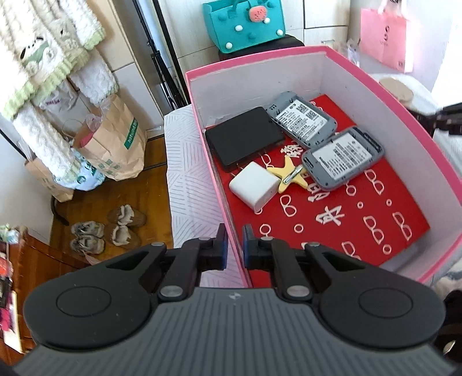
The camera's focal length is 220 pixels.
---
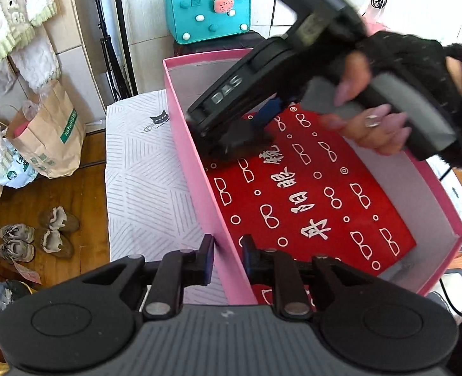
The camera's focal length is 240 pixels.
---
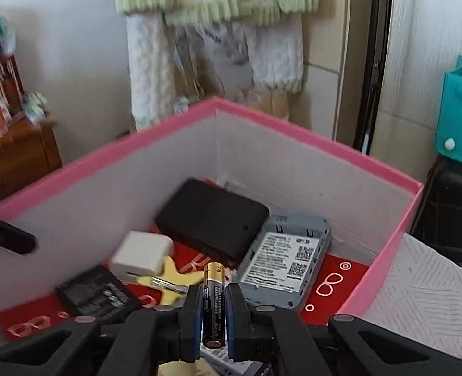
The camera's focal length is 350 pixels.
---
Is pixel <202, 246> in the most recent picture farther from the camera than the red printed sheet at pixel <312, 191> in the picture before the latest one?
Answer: Yes
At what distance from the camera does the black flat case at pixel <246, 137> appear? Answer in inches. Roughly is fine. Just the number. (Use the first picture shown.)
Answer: 10
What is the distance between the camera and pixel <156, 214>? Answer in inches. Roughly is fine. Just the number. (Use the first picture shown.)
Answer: 40
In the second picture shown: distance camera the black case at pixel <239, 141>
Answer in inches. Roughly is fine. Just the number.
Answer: 9
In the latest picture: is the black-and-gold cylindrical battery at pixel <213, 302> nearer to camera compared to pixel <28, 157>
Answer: Yes
